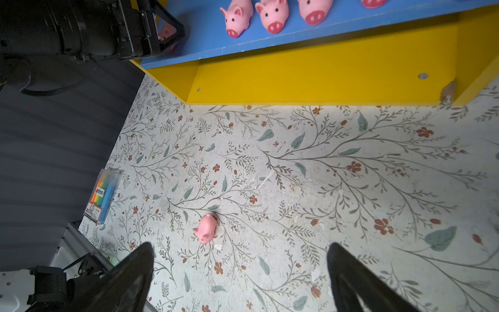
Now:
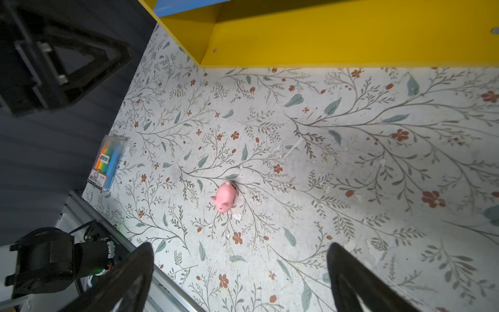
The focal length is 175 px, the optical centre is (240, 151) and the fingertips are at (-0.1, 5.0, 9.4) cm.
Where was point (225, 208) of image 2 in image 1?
[206, 239]
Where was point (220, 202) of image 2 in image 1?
[201, 234]
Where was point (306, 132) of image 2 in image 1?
[276, 164]
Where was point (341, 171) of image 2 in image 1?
[306, 201]
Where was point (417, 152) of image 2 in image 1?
[368, 183]
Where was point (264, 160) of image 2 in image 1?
[241, 191]
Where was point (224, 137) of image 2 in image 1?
[207, 170]
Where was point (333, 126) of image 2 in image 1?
[299, 159]
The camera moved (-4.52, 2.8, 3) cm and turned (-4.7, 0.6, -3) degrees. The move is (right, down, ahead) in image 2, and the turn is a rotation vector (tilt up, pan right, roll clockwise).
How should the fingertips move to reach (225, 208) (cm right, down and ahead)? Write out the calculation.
Same point in image 1: (206, 239)
Lens distortion: small
Corrected for the turn = (206, 239) rotated by (4.7, -0.6, 3) degrees = (201, 220)
Disparity in x = 201 − 225 = -24 px
Pixels from centre = 201 − 240 = -39 px
Depth = (focal length × move right − pixels from centre × move ahead) ÷ disparity = (175 × (-4.52) − (-39) × 3) ÷ (-24) = (-791 − (-117)) ÷ (-24) = -674 ÷ (-24) = 28.1 cm
Right of the camera ≈ -2.4 cm
Down from the camera ≈ 8.6 cm
Offset = (right, down, depth) − fingertips = (-2.4, 8.6, 28.1) − (-0.1, 5.0, 9.4) = (-2.3, 3.6, 18.7) cm
If I closed now, would that point be between the fingertips? no
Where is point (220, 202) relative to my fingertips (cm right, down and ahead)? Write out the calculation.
Same point in image 1: (201, 234)
Lens distortion: small
Corrected for the turn = (201, 234) rotated by (4.7, -0.6, 3) degrees = (197, 215)
Disparity in x = 197 − 220 = -23 px
Pixels from centre = 197 − 240 = -43 px
Depth = (focal length × move right − pixels from centre × move ahead) ÷ disparity = (175 × (-4.52) − (-43) × 3) ÷ (-23) = (-791 − (-129)) ÷ (-23) = -662 ÷ (-23) = 28.8 cm
Right of the camera ≈ -3.4 cm
Down from the camera ≈ 7.8 cm
Offset = (right, down, depth) − fingertips = (-3.4, 7.8, 28.8) − (-0.1, 5.0, 9.4) = (-3.3, 2.8, 19.4) cm
If I closed now, would that point be between the fingertips? no
